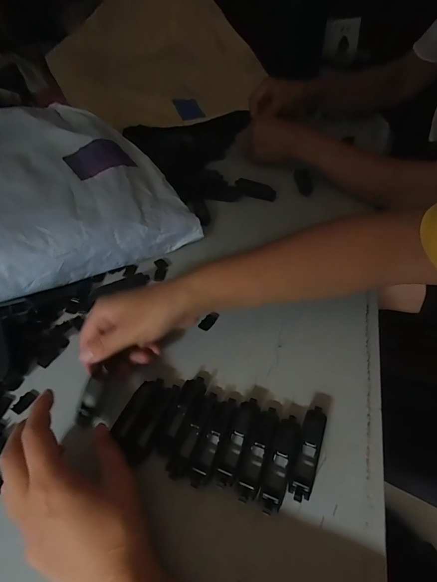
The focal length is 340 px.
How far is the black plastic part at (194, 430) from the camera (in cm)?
28.6
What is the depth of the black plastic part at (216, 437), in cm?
28.2
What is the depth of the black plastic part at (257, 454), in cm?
27.4
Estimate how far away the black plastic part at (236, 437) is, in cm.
28.0
